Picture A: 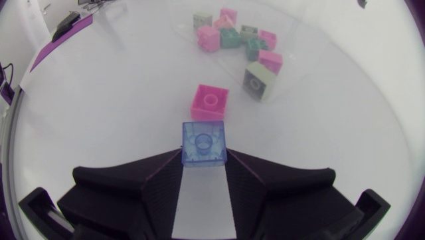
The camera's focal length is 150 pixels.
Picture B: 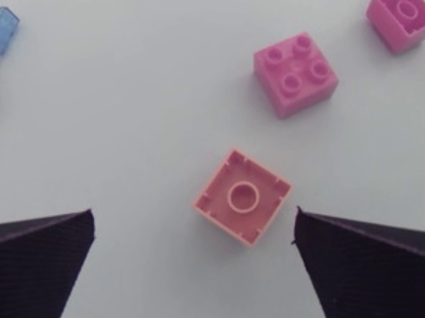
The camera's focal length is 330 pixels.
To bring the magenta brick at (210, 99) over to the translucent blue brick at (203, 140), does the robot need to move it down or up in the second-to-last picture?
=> down
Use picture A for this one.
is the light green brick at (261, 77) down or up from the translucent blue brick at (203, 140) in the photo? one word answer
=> up
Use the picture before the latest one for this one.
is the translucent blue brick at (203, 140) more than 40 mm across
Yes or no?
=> no
